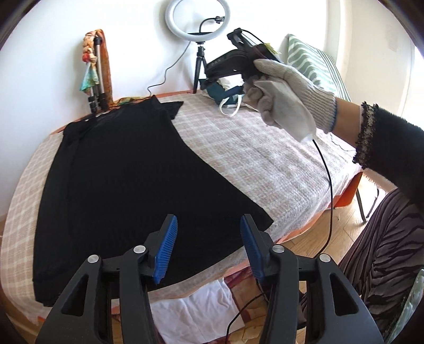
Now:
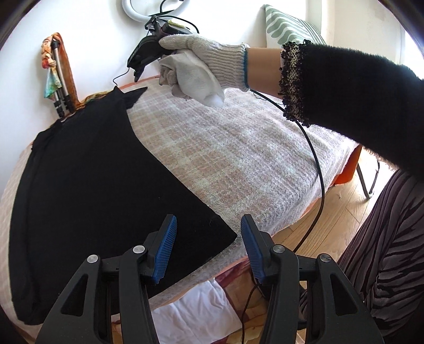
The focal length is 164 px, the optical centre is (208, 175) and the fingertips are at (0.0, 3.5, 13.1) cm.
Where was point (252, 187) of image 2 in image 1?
[279, 194]
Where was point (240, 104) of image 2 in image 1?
[267, 132]
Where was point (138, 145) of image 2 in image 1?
[189, 154]
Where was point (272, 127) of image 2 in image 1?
[291, 154]
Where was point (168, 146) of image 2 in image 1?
[217, 159]
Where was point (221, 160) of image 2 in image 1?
[258, 174]
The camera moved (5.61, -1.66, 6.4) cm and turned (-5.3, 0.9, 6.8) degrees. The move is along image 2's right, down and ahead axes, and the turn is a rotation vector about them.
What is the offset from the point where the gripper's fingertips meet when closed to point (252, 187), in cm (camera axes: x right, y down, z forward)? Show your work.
In image 1: (279, 194)
Lens distortion: too large to triangulate
Estimated depth ≈ 15.7 cm
Right of the camera = (x − centre x) × depth ÷ focal length = (252 − 208) × 15.7 ÷ 164 = 4.2 cm
Down from the camera = (y − centre y) × depth ÷ focal length = (187 − 175) × 15.7 ÷ 164 = 1.1 cm
Offset = (right, down, depth) − fingertips = (4.2, 1.1, 15.7) − (0.0, 3.5, 13.1) = (4.2, -2.4, 2.6) cm
Would the fingertips close on that exact spot? no
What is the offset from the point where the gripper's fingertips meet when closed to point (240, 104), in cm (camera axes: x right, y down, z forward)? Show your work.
In image 1: (267, 132)
Lens distortion: too large to triangulate
Estimated depth ≈ 27.8 cm
Right of the camera ≈ 5.9 cm
Down from the camera ≈ -13.0 cm
Offset = (right, down, depth) − fingertips = (5.9, -13.0, 27.8) − (0.0, 3.5, 13.1) = (5.9, -16.5, 14.7) cm
Would the fingertips close on that exact spot? no
